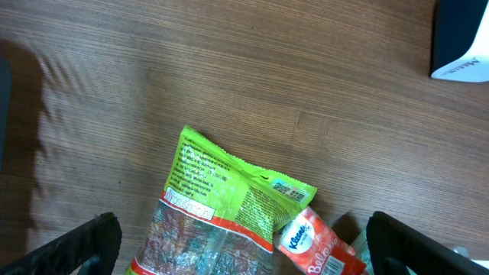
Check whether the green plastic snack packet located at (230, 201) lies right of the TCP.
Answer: no
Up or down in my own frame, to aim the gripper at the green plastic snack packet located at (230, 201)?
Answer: down
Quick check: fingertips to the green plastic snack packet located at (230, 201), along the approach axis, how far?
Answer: roughly 10.4 cm
